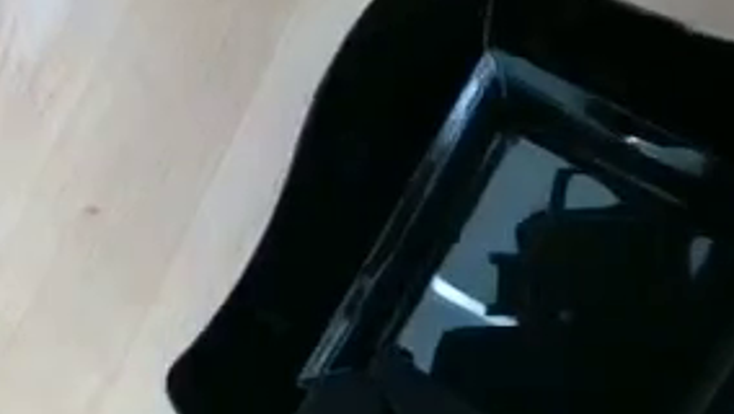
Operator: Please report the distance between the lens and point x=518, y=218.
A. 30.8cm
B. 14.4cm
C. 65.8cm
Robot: B. 14.4cm
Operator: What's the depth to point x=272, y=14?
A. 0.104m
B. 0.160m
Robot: B. 0.160m
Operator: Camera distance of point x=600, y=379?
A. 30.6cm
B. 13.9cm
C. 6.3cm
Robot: B. 13.9cm
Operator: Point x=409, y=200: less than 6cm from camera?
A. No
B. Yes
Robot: A. No
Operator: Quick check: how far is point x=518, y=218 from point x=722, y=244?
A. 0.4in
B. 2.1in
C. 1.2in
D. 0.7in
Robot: C. 1.2in
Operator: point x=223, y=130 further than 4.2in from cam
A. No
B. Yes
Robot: B. Yes
